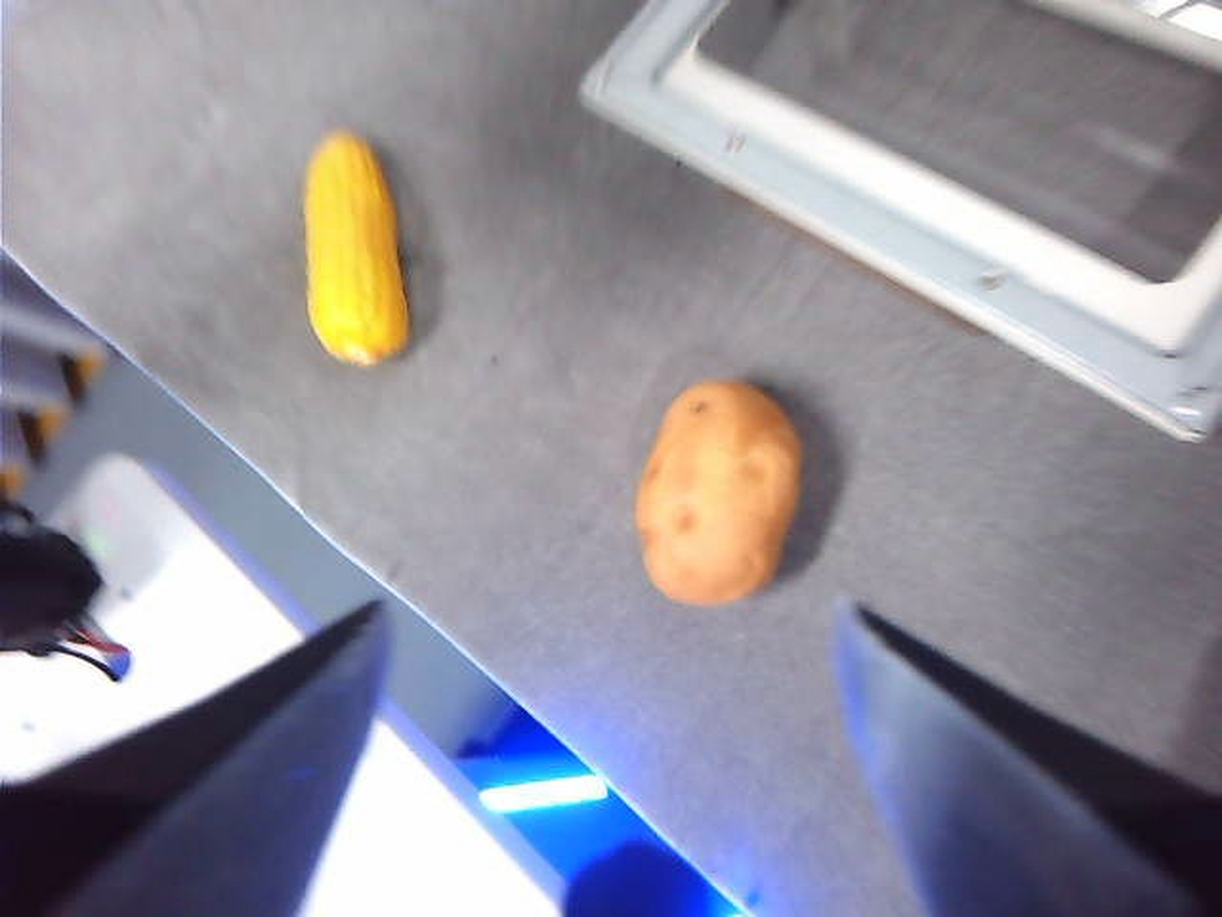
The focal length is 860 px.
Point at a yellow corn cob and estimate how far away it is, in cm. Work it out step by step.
Location: (356, 247)
Edge pixels: (306, 254), (397, 243)
Apparent size = √((397 − 306)² + (254 − 243)²) = 92 px
Real size ≈ 4.6 cm
Depth = focal length × real size / apparent size = 860 × 4.6 / 92 = 43.0 cm
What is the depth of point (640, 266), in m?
0.420
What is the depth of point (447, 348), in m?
0.448
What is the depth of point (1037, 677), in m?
0.325
